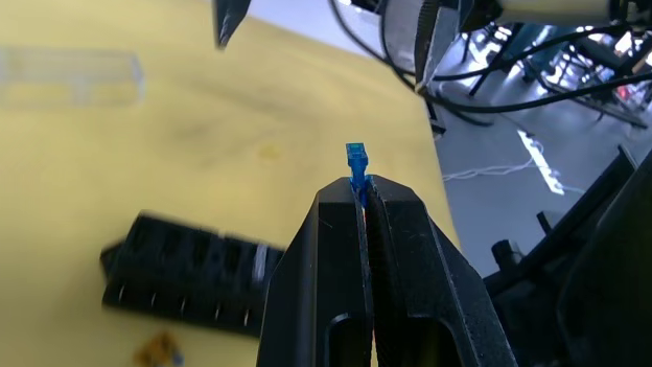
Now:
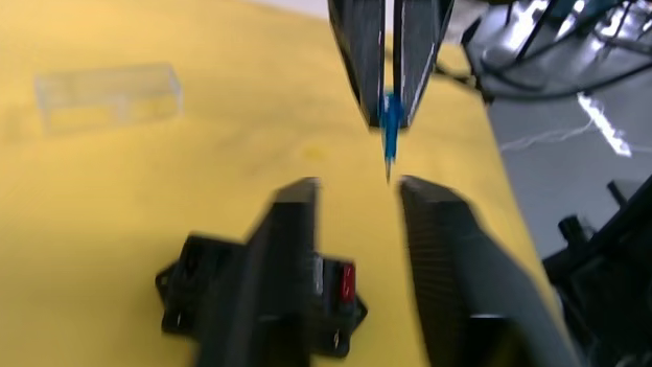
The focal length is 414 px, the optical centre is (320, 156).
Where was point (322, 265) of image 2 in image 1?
[265, 253]
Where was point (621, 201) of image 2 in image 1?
[547, 229]
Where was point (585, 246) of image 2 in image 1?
[514, 269]
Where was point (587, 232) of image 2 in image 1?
[517, 257]
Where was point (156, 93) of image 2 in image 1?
[118, 79]
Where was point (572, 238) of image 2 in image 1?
[503, 262]
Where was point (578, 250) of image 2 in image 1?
[508, 273]
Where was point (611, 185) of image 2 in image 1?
[540, 215]
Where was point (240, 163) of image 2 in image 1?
[196, 154]
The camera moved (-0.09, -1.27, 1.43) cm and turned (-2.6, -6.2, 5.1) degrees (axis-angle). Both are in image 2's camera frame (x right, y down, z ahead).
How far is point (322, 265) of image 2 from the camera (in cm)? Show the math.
Match in image 1: (265, 253)
Lens distortion: small
With the camera's turn undone = (265, 253) rotated by (2.6, 6.2, -5.1) degrees = (318, 235)
Parallax in y = 235 − 265 = -30 px
Pixels from centre = 235 − 156 = 79 px
Depth = (focal length × move down − pixels from centre × move ahead) / parallax = (414 × (-1.27) − 79 × 1.43) / (-30) = (-525.78 − 112.97) / (-30) = -638.75 / (-30) = 21.3 cm
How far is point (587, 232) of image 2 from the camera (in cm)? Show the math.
Match in image 1: (517, 257)
Lens distortion: small
With the camera's turn undone = (517, 257) rotated by (2.6, 6.2, -5.1) degrees = (581, 222)
Parallax in y = 222 − 232 = -10 px
Pixels from centre = 222 − 156 = 66 px
Depth = (focal length × move down − pixels from centre × move ahead) / parallax = (414 × (-1.27) − 66 × 1.43) / (-10) = (-525.78 − 94.38) / (-10) = -620.16 / (-10) = 62.0 cm
